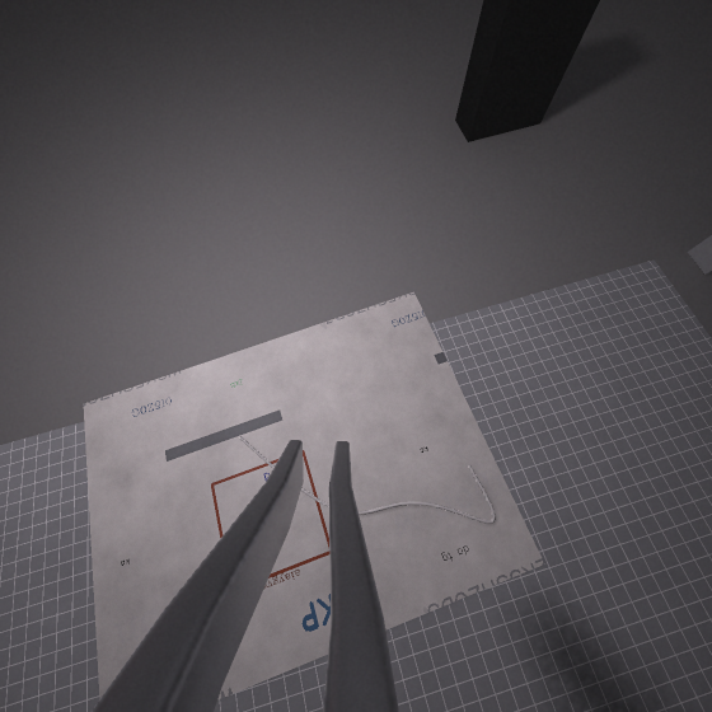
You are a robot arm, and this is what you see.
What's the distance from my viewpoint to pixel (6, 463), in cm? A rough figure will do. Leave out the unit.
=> 41
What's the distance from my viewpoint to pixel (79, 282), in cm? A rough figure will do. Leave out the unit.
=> 126
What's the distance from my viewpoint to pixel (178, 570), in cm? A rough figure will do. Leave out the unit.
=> 36
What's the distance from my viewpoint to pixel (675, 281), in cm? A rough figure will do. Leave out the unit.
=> 114
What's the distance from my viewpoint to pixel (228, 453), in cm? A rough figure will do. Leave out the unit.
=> 40
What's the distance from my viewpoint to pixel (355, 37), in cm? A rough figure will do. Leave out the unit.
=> 171
